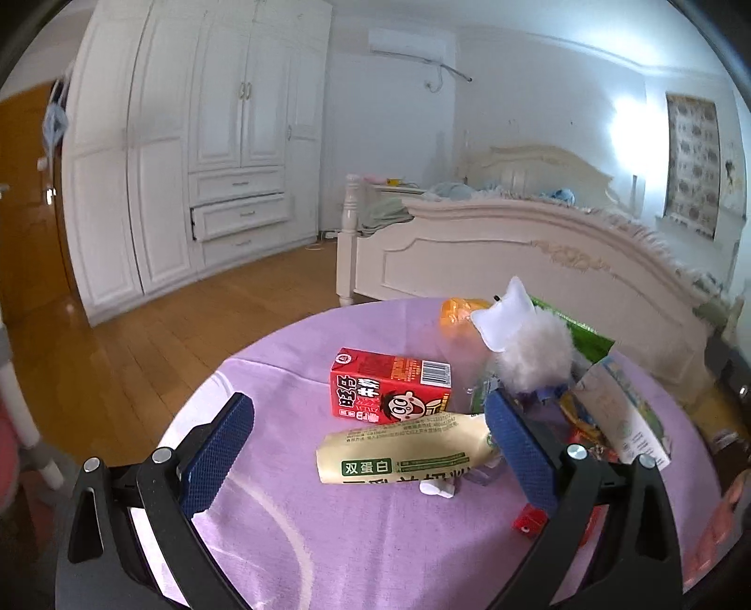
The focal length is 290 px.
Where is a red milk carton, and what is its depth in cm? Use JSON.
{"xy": [389, 389], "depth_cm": 21.1}
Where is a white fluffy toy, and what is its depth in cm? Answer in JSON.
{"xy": [530, 346], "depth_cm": 20.8}
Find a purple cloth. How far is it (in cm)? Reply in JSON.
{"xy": [290, 525], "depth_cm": 14.4}
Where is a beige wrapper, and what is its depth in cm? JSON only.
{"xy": [403, 451], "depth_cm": 17.6}
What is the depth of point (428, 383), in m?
0.206
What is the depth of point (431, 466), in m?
0.167
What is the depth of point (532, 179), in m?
2.389
